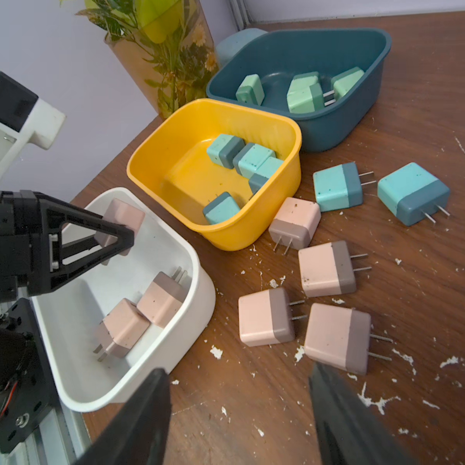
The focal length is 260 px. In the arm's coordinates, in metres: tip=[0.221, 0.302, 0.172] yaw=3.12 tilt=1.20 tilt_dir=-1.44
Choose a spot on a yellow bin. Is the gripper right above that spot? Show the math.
Yellow bin: pixel (172, 168)
Where the gripper would land: (307, 431)
Offset right in the image: about -0.162 m
Offset up in the image: about 0.352 m
Image right, in the arm's axes = (cos(yaw), sin(yaw)) = (cos(3.12), sin(3.12)) = (-1.000, 0.022)
Image up, in the arm's axes = (-sin(yaw), cos(yaw)) = (-0.022, -1.000)
Move = offset right * image right + offset up * image up = -0.162 * (-1.000, 0.022) + 0.352 * (-0.022, -1.000) = (0.154, -0.356) m
Goal = tip + move = (0.221, 0.302) + (0.154, -0.356) = (0.375, -0.054) m
Distance to move = sqrt(0.154^2 + (-0.356)^2) = 0.388 m
Lined up (within 0.02 m)? 0.388 >= 0.02, so no
